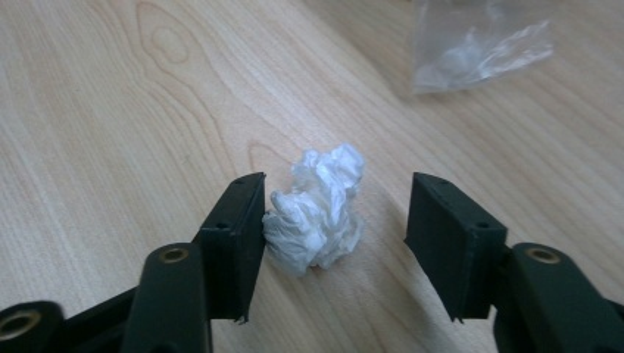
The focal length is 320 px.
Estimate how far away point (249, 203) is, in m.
0.079
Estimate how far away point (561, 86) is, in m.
0.138
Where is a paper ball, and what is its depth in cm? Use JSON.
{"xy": [317, 211], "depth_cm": 8.7}
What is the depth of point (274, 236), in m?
0.089
